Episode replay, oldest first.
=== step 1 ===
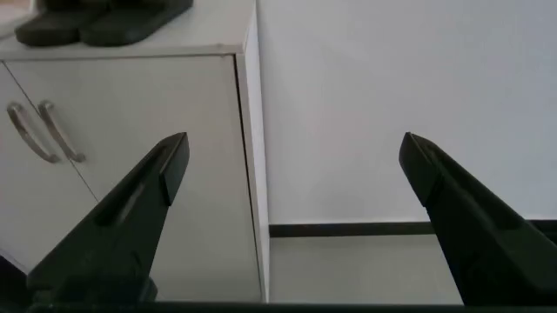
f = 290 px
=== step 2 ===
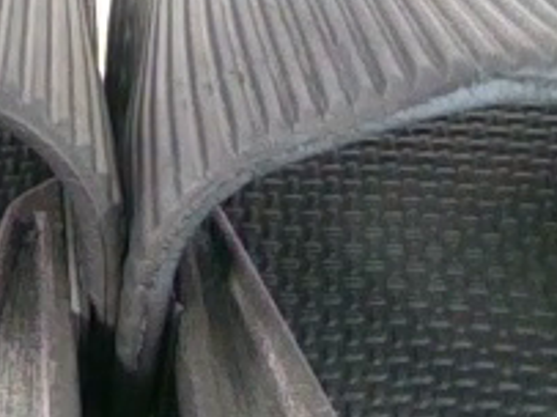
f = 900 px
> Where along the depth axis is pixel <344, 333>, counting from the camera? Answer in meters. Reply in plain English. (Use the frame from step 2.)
Its depth is about 0.125 m.
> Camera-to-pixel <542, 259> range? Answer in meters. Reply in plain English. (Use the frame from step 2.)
The depth is 0.136 m.
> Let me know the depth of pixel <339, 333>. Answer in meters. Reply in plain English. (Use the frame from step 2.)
It's about 0.124 m away.
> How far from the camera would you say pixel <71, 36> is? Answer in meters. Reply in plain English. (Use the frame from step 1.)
0.352 m or so.
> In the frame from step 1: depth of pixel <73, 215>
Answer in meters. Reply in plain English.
About 0.518 m from the camera.
